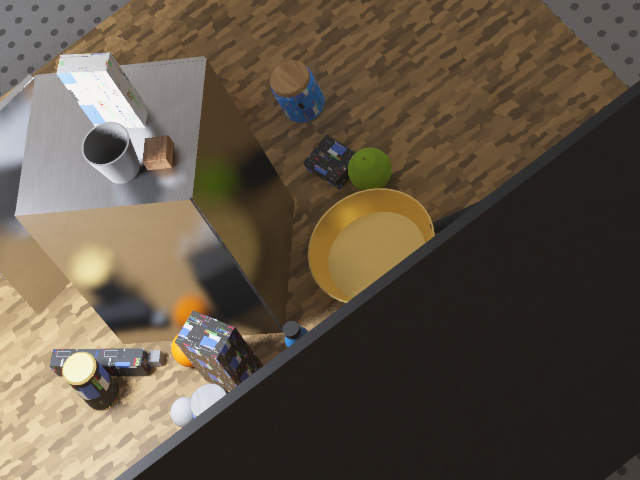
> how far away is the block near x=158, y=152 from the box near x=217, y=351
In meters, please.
roughly 0.41 m
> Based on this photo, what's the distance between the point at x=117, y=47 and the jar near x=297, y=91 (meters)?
Around 0.49 m, point to point.
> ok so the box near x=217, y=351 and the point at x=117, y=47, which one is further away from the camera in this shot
Farther: the point at x=117, y=47
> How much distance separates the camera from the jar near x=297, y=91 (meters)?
4.14 m from the camera.
